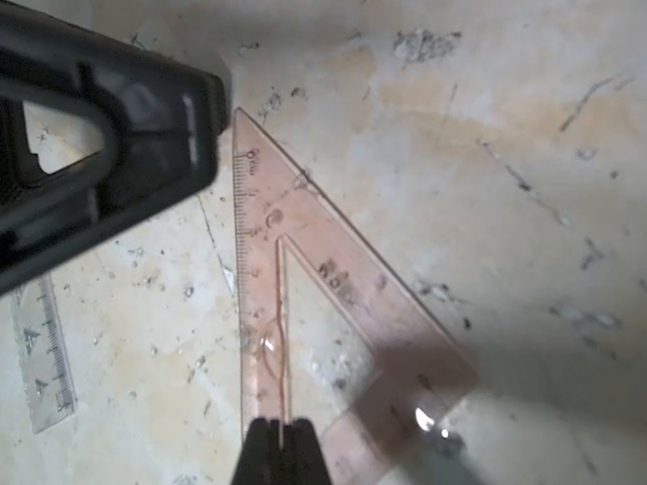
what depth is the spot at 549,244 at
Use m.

It's roughly 0.093 m from the lens.

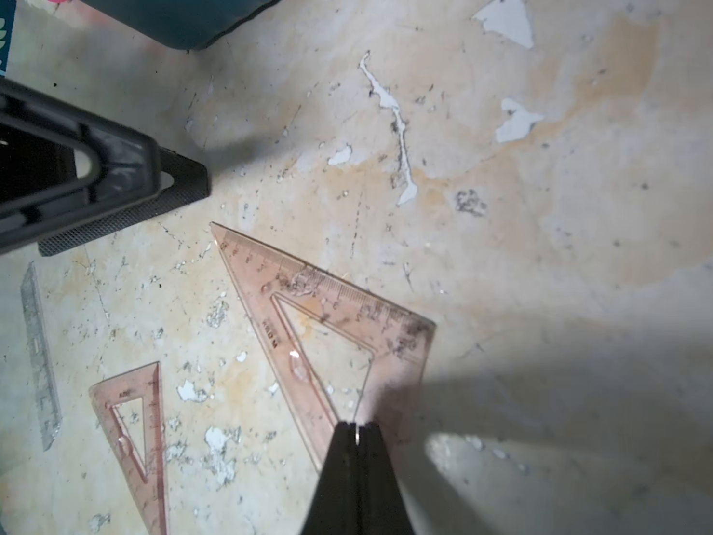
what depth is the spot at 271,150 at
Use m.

It's roughly 0.139 m from the lens.

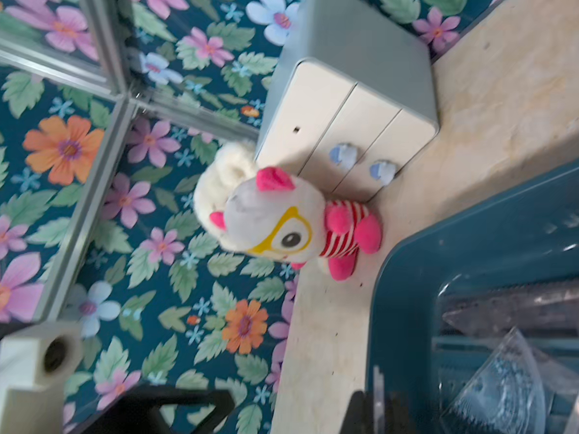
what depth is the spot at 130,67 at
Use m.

It's roughly 0.675 m from the lens.

